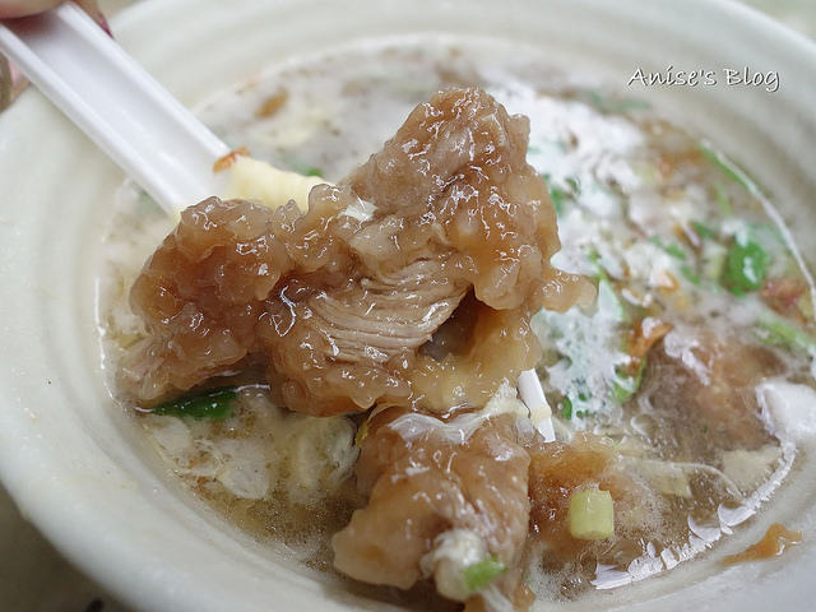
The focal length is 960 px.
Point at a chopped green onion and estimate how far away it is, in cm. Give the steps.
Position in the image: (202, 404)
Edges: (152, 411), (236, 398)
Apparent size = √((236 − 152)² + (411 − 398)²) = 85 px
True size ≈ 1.2 cm
Distance = focal length × true size / apparent size = 960 × 1.2 / 85 = 13.6 cm
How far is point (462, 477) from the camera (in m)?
0.112
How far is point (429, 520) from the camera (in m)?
0.109
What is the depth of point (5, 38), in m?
0.144
